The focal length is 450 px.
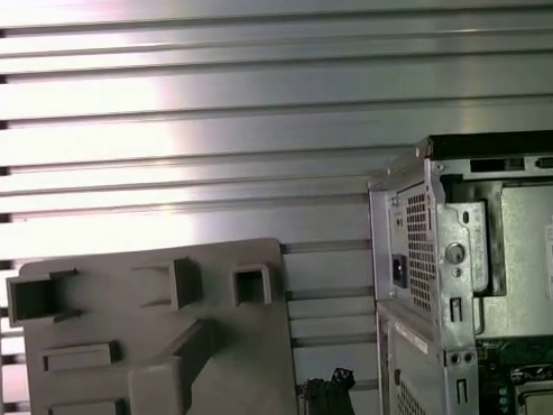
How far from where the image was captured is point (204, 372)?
0.36 meters

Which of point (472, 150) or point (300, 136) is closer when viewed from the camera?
point (472, 150)

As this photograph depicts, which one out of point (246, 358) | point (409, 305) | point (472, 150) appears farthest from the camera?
point (246, 358)

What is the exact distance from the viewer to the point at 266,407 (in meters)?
0.36

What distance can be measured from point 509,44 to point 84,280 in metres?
0.42

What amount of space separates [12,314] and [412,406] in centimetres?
28.9

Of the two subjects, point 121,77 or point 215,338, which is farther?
point 121,77

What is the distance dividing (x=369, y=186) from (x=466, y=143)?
15.6 centimetres

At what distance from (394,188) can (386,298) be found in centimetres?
9.3

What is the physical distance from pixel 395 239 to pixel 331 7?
20.8 centimetres

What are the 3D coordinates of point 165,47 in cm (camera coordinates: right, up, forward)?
(-9.5, 13.7, 39.1)

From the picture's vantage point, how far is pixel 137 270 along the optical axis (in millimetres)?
370

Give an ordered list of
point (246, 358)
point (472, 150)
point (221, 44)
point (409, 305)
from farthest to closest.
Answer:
1. point (221, 44)
2. point (246, 358)
3. point (409, 305)
4. point (472, 150)

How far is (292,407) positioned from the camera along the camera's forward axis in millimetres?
359

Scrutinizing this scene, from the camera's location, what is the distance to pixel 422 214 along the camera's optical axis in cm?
27.2

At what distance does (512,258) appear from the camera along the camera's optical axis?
8.48 inches

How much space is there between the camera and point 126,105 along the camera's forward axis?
38.8cm

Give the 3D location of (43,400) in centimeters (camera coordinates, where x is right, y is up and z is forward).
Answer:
(-19.2, -15.9, 36.5)

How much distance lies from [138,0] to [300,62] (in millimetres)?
150

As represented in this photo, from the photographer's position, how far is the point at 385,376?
335 mm

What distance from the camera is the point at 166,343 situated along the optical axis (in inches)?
14.38

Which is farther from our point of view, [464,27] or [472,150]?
[464,27]

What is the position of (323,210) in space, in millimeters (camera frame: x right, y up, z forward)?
(40, -3, 377)
